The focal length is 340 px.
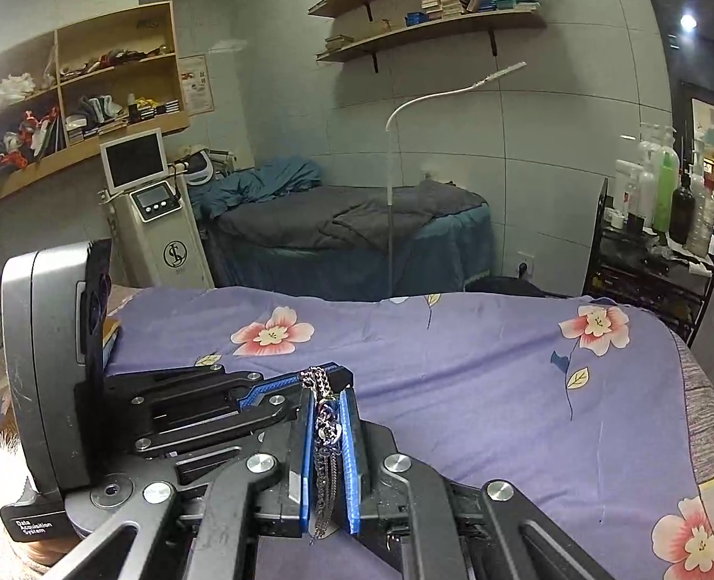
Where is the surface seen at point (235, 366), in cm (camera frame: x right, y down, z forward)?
(-20.5, 12.9, 53.4)

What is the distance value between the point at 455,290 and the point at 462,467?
0.842 metres

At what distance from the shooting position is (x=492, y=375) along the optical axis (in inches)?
17.14

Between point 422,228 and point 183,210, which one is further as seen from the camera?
point 183,210

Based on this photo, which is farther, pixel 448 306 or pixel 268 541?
pixel 448 306

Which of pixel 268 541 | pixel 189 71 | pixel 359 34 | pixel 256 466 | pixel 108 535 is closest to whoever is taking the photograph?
pixel 108 535

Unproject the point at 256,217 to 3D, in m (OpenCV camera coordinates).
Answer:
(-0.503, -0.376, 1.626)

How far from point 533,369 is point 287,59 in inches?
95.46

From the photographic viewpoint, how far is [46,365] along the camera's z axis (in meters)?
0.059

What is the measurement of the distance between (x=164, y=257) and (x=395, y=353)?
1426 mm

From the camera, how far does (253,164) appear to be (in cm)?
278.8

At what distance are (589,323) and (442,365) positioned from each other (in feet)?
0.902

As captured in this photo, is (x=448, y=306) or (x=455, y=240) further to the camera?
(x=455, y=240)

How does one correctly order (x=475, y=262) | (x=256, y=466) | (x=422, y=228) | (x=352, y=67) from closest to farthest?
(x=256, y=466) → (x=422, y=228) → (x=475, y=262) → (x=352, y=67)

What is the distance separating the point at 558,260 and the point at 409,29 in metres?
1.167

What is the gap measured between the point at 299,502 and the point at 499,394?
40.9cm

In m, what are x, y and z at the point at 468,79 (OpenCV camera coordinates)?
(0.505, -0.915, 1.195)

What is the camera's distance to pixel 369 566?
23.5 centimetres

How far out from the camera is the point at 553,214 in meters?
1.197

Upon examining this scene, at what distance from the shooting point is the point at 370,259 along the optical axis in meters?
1.082

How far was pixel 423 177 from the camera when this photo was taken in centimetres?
162.3

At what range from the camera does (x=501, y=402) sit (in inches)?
15.48

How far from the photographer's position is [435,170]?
155.7cm
